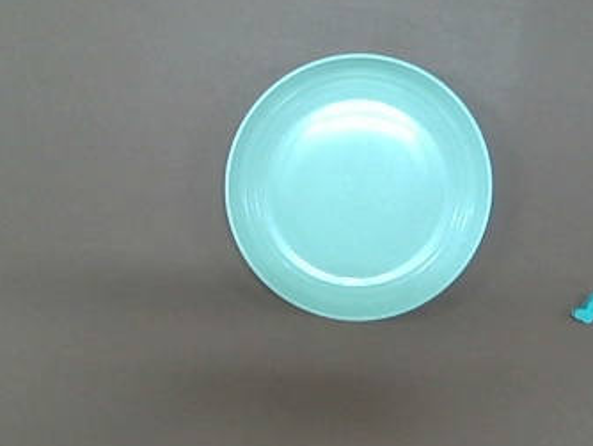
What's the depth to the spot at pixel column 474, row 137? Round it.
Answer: roughly 0.51 m
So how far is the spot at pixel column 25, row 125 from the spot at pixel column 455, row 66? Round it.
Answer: roughly 0.33 m
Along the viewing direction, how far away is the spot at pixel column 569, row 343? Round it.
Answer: roughly 0.54 m
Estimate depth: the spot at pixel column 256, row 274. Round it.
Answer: roughly 0.52 m
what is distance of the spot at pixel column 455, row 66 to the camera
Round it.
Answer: roughly 0.52 m
